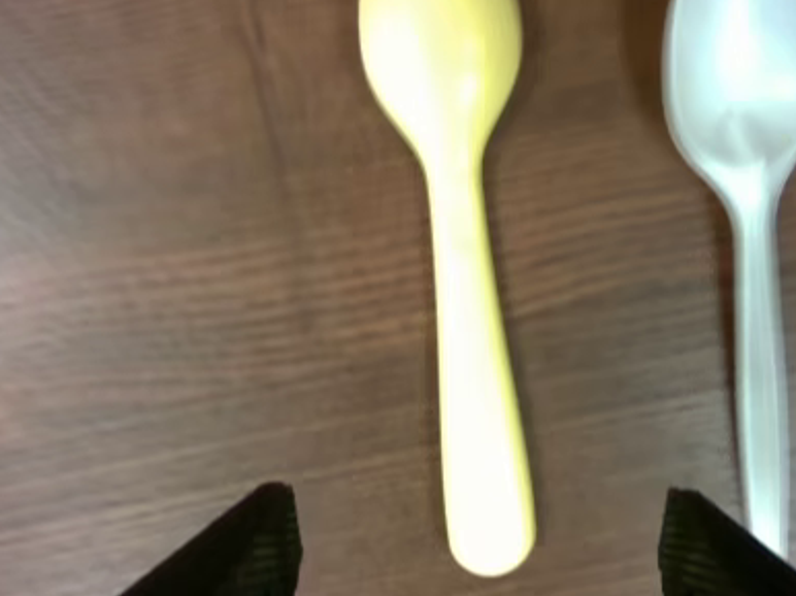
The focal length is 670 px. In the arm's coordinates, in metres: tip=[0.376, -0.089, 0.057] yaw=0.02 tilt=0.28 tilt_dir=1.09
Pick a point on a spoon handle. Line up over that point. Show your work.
Spoon handle: at (481, 440)
Where the gripper would land: (442, 369)
Error right in the picture ~ 0.010 m
Error up in the picture ~ -0.017 m
Picture right, in the arm's axes = (cos(yaw), sin(yaw)) = (cos(0.02), sin(0.02)) = (1.000, 0.020)
Picture up, in the arm's axes = (-sin(yaw), cos(yaw)) = (-0.020, 1.000)
Move = error right * picture right + error up * picture up = 0.010 * (1.000, 0.020) + (-0.017) * (-0.020, 1.000) = (0.010, -0.017) m
New position = tip + move = (0.376, -0.089) + (0.010, -0.017) = (0.386, -0.106) m
Distance to move = sqrt(0.010**2 + (-0.017)**2) = 0.01972 m
Lined up before moving (within 0.02 m)? 0.01972 < 0.02, so yes
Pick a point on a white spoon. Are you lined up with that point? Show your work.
White spoon: at (753, 13)
Where the gripper would land: (442, 369)
Error right in the picture ~ 0.065 m
Error up in the picture ~ 0.080 m
Picture right, in the arm's axes = (cos(yaw), sin(yaw)) = (cos(0.02), sin(0.02)) = (1.000, 0.020)
Picture up, in the arm's axes = (-sin(yaw), cos(yaw)) = (-0.020, 1.000)
Move = error right * picture right + error up * picture up = 0.065 * (1.000, 0.020) + 0.080 * (-0.020, 1.000) = (0.063, 0.081) m
New position = tip + move = (0.376, -0.089) + (0.063, 0.081) = (0.439, -0.008) m
Distance to move = sqrt(0.063**2 + 0.081**2) = 0.103 m
Lined up (within 0.02 m)? 0.103 >= 0.02, so no
